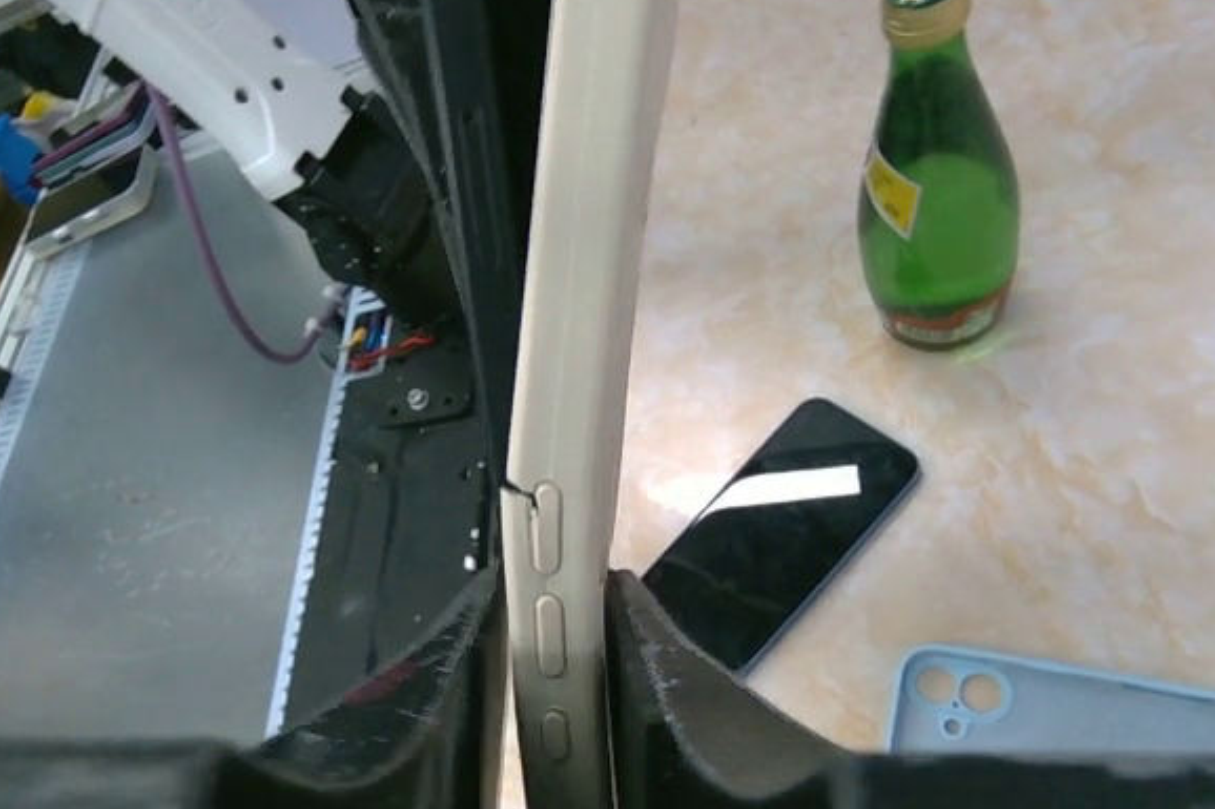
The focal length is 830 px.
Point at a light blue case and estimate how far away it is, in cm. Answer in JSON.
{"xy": [1058, 709], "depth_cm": 32.9}
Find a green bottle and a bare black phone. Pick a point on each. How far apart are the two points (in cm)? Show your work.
Green bottle: pixel (938, 221), depth ~ 33.5 cm
Bare black phone: pixel (801, 505), depth ~ 40.3 cm
Difference across the image ~ 12.4 cm
Depth difference = 40.3 - 33.5 = 6.8 cm
Distance = sqrt(difference across the image**2 + depth difference**2) = sqrt(12.4**2 + 6.8**2) = 14.1 cm
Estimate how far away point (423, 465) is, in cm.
51.4
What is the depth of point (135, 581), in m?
0.570
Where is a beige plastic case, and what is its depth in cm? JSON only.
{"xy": [610, 43], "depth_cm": 9.4}
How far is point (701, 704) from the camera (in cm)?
8.8
